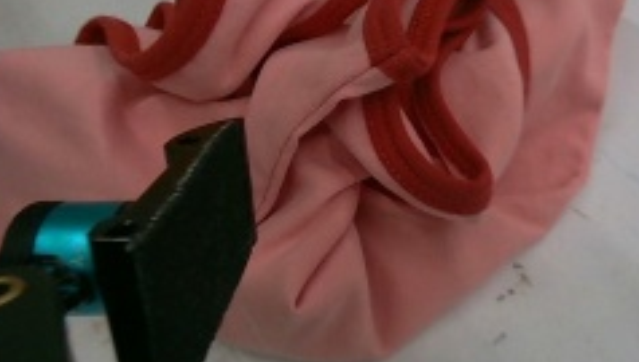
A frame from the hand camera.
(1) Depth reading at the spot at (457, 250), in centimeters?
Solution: About 17.0 centimetres.
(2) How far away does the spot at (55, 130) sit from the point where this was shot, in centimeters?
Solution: About 17.8 centimetres.
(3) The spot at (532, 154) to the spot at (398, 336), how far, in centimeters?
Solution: About 7.4 centimetres.
